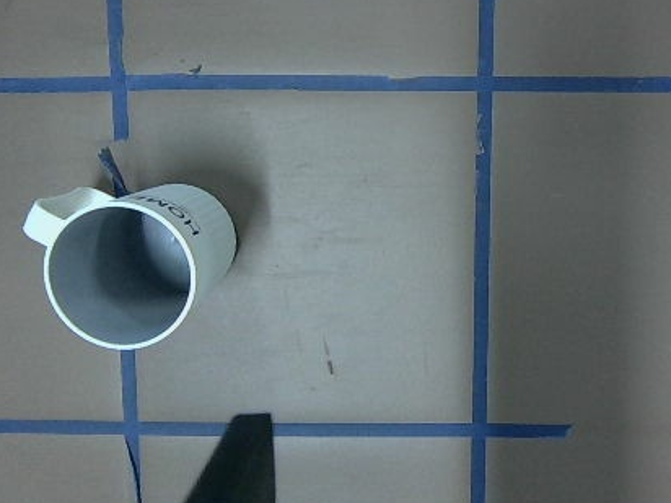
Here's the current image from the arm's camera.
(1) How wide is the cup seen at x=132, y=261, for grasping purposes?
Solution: 10.6 cm
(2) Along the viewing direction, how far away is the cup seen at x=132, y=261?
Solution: 50.1 cm
